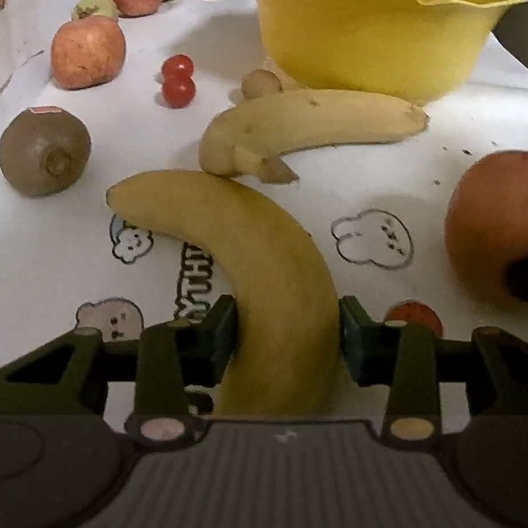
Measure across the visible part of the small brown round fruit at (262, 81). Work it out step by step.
Actual size ~ 2.8 cm
Edges: (240, 87), (279, 78)
Size in pixels = sqrt((279 - 240)**2 + (87 - 78)**2) = 40 px
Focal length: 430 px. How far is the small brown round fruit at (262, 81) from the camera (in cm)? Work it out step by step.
Depth = focal length * actual size / size in pixels = 430 * 2.8 / 40 = 30.1 cm
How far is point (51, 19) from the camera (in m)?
0.339
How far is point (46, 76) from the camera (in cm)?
32.9
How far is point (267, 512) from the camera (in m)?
0.040
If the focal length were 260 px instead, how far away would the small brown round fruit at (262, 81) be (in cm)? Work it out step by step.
Depth = focal length * actual size / size in pixels = 260 * 2.8 / 40 = 18.2 cm
